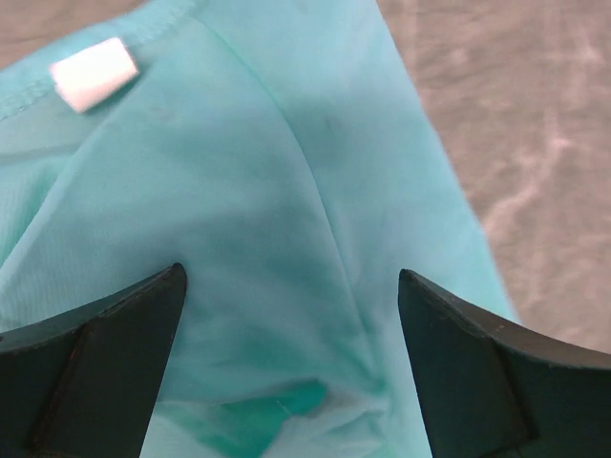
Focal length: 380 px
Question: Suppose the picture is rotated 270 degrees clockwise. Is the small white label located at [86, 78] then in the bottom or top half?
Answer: Bottom

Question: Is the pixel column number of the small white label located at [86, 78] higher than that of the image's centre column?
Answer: No

